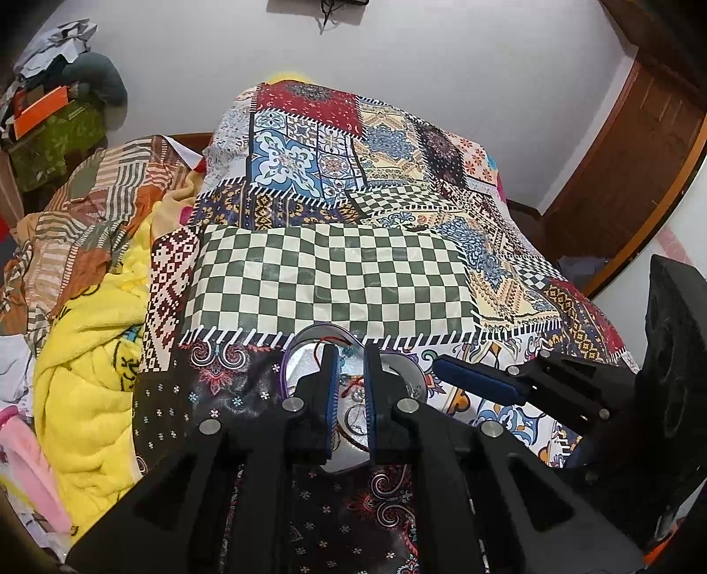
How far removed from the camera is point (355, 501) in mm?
137

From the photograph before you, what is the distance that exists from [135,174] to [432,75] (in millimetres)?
1344

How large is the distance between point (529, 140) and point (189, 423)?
82.71 inches

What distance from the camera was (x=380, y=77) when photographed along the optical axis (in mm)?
1027

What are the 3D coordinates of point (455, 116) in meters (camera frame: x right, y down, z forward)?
(0.567, -0.948, 1.247)

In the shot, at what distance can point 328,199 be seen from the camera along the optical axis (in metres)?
0.43

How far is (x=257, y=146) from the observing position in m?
0.37

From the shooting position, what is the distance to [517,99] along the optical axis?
3.699 feet

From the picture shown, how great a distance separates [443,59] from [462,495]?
60.50 inches

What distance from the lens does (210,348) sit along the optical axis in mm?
169

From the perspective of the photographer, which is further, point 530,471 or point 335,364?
point 335,364

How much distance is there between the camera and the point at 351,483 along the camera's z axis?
14.7 cm

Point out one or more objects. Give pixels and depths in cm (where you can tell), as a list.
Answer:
- yellow blanket [88,375]
- bedspread [336,274]: 23.7 cm
- wooden door [627,167]
- red thread [328,338]

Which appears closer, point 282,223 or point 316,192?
point 282,223

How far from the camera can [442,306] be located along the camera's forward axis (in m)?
0.24

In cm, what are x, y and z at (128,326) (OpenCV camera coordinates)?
(-24.3, 4.5, 21.4)

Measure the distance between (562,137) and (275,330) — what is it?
2266 mm

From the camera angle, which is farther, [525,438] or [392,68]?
[392,68]
